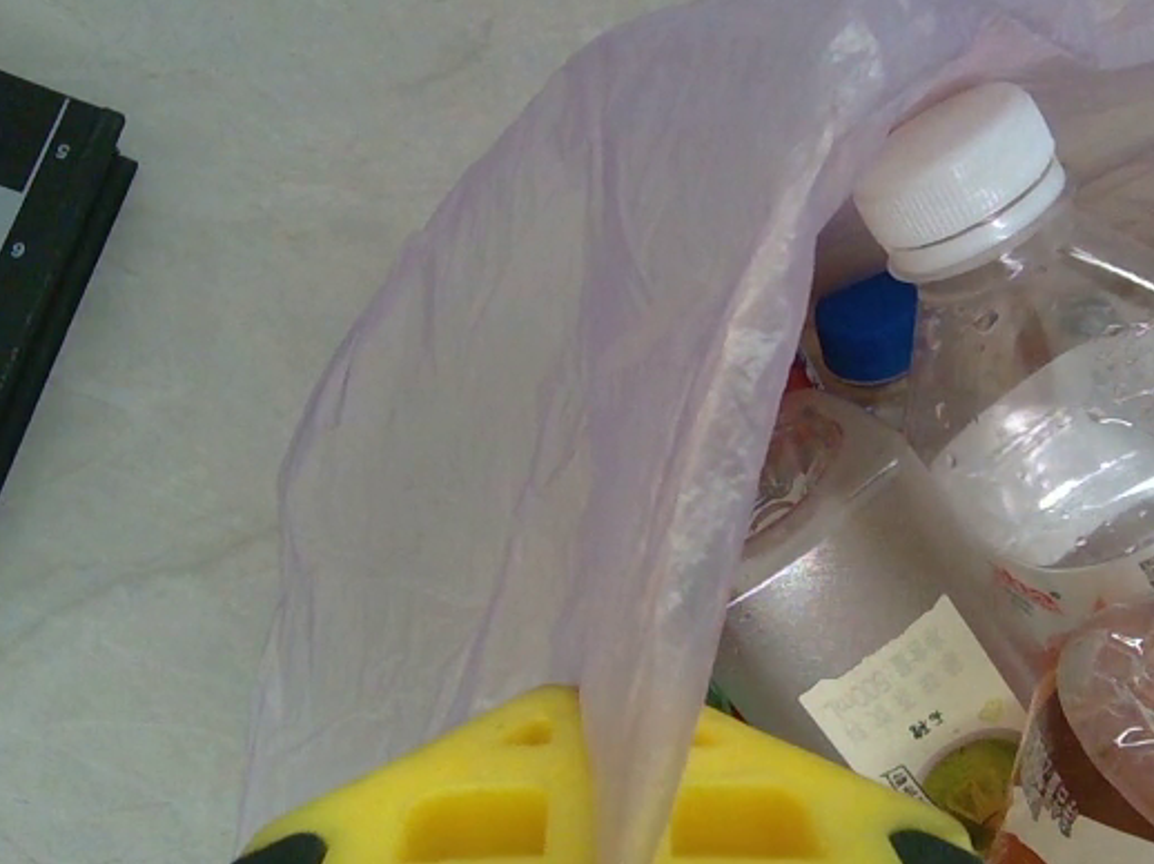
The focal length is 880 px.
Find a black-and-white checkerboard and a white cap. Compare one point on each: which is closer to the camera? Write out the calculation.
Black-and-white checkerboard: pixel (14, 181), depth ≈ 30.1 cm
White cap: pixel (963, 161), depth ≈ 13.7 cm
Depths: 13.7 < 30.1
Closer: white cap
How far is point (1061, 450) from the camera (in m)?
0.149
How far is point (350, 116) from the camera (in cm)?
39.2
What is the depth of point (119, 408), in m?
0.337
